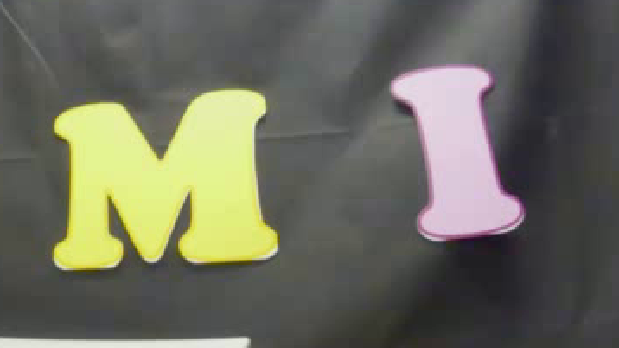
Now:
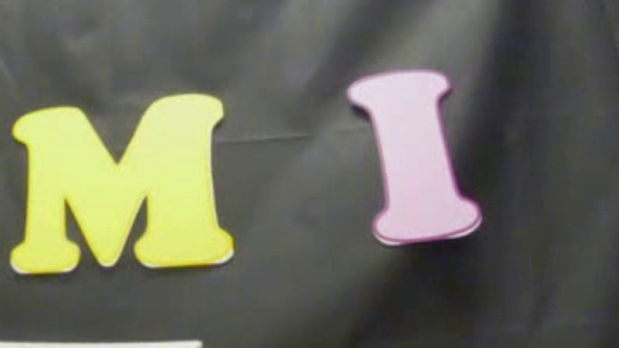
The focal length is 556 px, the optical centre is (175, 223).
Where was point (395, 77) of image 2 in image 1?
[437, 72]
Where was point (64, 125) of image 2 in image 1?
[106, 121]
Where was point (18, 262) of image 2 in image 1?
[61, 258]
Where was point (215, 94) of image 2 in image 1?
[257, 89]
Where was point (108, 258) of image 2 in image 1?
[152, 254]
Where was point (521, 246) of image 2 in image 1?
[562, 243]
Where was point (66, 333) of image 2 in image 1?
[111, 330]
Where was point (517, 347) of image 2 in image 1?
[560, 343]
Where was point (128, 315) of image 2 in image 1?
[174, 312]
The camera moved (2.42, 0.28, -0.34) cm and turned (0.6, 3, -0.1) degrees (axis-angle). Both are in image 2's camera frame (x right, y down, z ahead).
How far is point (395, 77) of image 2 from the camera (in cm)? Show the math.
In image 1: (437, 72)
Lens distortion: too large to triangulate
Depth ≈ 80.3 cm
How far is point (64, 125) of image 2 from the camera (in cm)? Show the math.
In image 1: (106, 121)
Lens distortion: too large to triangulate
Depth ≈ 89.5 cm
